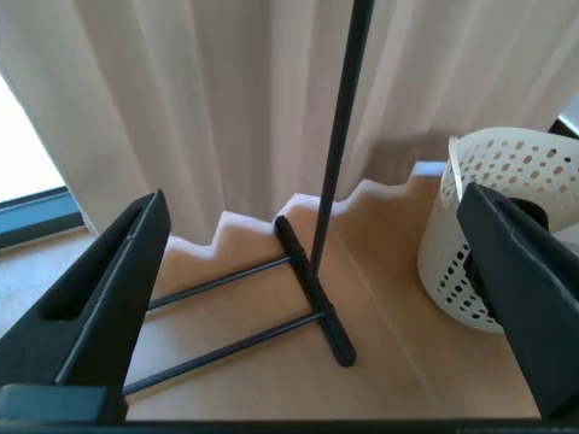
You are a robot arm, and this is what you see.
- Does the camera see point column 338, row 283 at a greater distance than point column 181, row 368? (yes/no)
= Yes.
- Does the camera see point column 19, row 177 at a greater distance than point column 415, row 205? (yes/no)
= No.
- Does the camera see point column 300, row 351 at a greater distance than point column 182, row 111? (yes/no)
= Yes.
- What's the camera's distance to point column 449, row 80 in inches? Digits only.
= 37.5
